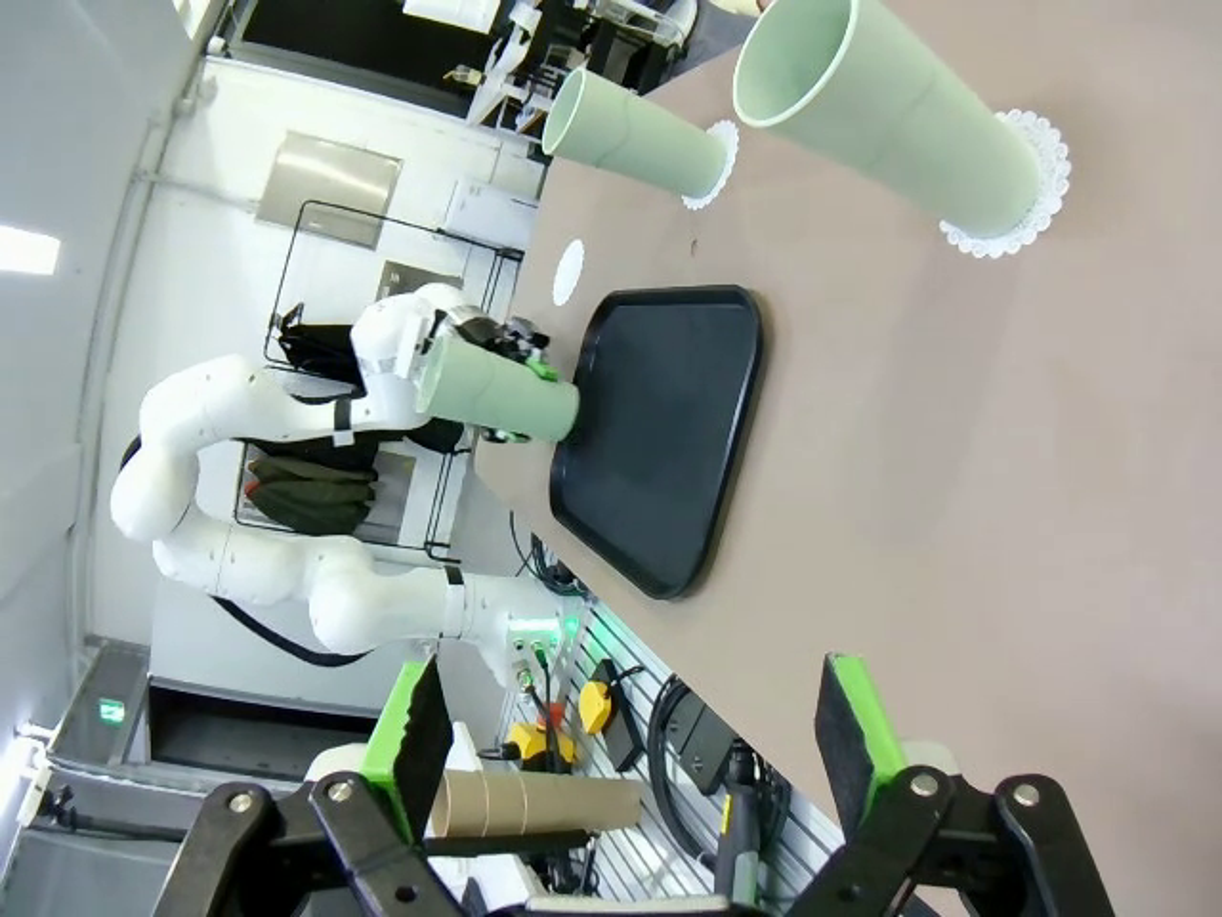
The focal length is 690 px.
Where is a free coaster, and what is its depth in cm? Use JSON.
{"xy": [568, 270], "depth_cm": 93.8}
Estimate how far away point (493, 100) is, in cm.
299.1
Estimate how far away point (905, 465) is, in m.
0.374
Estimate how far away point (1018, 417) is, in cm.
31.0
